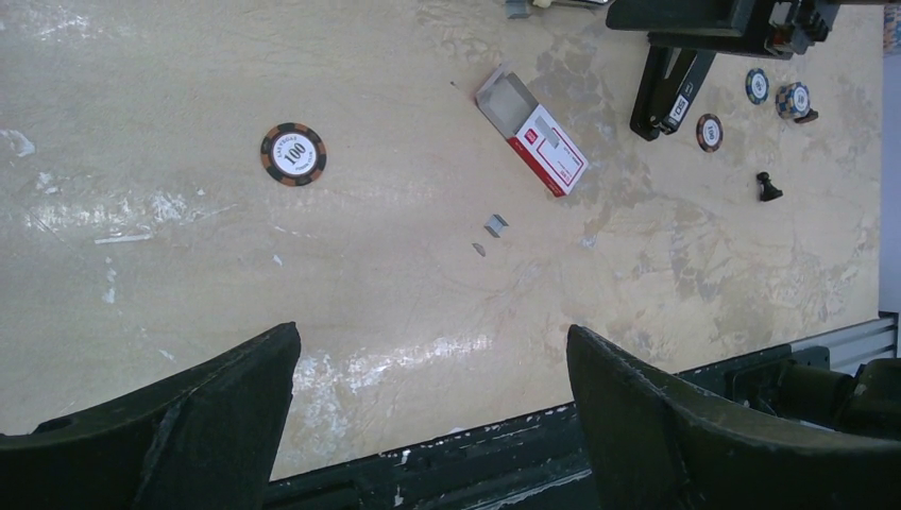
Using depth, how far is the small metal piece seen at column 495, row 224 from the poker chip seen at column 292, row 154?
15.7cm
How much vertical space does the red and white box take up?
1.5cm
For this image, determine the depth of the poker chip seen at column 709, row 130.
47.0cm
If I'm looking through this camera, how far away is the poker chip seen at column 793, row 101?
51.5cm
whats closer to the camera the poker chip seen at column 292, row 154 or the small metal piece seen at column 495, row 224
The poker chip
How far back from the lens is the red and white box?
34.9cm
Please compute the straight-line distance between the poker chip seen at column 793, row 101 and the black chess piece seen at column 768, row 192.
11.0cm
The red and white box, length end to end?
10.8cm
